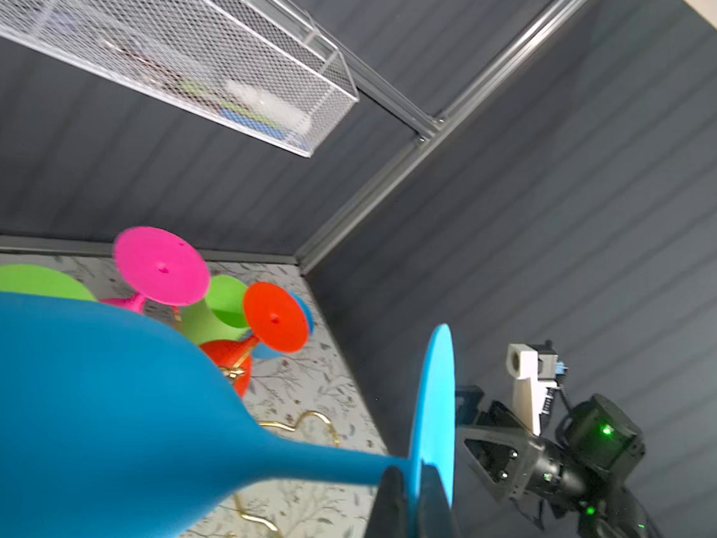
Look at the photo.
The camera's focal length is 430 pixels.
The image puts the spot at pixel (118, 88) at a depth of 55 cm.
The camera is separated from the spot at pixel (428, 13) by 66 cm.
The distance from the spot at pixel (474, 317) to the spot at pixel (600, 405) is 42 cm.
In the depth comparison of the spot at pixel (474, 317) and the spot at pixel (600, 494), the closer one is the spot at pixel (600, 494).
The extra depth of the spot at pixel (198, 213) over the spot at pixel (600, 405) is 35 cm.
